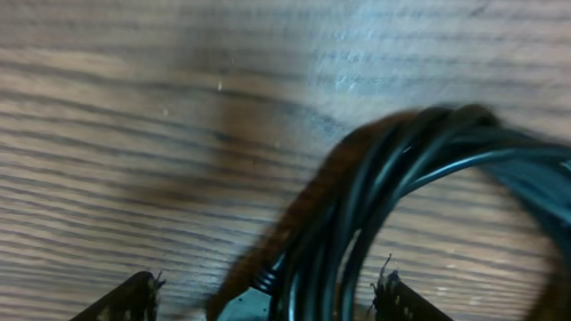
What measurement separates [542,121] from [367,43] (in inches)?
2.53

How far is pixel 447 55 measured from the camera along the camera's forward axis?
4.77 inches

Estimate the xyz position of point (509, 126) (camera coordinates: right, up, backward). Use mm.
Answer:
(74, 11, -125)

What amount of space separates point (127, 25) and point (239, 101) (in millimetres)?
43

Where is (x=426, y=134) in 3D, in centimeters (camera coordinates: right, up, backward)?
(4.3, 0.8, -11.4)

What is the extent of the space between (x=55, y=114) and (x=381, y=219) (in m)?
0.110

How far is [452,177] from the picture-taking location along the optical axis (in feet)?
0.417

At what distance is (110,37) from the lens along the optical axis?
117mm

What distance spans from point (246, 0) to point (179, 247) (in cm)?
8.5

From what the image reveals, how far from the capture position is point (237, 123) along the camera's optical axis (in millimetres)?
122

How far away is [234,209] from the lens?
0.126 m

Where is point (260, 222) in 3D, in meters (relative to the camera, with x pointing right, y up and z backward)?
(-0.009, -0.021, -0.127)

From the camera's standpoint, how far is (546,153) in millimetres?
111

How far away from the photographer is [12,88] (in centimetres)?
11.8

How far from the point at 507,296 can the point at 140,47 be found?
0.153m

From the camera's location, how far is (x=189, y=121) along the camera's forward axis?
0.398 ft

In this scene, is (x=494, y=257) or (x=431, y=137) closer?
(x=431, y=137)

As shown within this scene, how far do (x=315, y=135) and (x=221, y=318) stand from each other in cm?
7.1

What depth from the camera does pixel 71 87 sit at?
0.118 meters
